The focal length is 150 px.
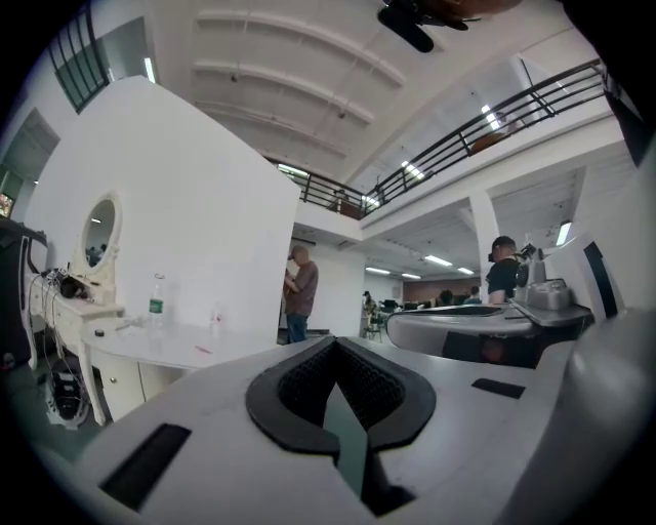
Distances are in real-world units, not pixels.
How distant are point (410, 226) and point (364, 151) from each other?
304.6cm

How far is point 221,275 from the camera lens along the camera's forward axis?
0.938 metres

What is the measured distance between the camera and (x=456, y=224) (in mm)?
2466

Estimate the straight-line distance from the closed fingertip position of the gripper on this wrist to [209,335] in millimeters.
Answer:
1063

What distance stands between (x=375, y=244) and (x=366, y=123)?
379.0 cm

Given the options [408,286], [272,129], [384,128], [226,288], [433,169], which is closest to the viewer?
[226,288]

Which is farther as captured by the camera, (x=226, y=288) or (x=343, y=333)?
(x=343, y=333)

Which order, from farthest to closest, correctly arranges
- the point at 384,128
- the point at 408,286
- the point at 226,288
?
1. the point at 408,286
2. the point at 384,128
3. the point at 226,288

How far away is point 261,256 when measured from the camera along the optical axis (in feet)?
3.546

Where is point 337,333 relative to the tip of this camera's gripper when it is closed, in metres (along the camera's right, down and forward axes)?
(0.145, 1.889, 3.783)

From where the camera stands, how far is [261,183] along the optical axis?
1.145 m

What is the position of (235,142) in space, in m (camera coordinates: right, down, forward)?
(-0.877, -1.080, 1.068)

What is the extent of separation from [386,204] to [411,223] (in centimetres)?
62.3

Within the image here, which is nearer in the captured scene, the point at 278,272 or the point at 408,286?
the point at 278,272

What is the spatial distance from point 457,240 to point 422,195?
76.32 inches

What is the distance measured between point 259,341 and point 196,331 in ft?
1.368

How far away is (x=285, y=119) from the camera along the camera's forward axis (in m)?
3.748

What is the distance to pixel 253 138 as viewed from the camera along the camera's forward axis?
425.3 centimetres

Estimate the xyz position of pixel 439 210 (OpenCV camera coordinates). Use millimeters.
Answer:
(1493, -699, 1859)

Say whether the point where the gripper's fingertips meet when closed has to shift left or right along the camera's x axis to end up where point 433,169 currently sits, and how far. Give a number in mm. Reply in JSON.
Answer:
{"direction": "right", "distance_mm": 1788}

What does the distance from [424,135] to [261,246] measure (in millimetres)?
5535

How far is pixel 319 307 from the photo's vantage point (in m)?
3.779

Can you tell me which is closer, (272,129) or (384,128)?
(384,128)

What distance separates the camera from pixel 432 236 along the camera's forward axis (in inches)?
122.21

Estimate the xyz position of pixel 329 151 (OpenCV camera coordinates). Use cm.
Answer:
(-8.6, -385.0, 478.7)

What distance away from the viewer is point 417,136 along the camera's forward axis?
11.952 feet

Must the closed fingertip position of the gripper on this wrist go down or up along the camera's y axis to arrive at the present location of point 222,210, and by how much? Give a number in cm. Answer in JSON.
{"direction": "up", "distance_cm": 42.5}
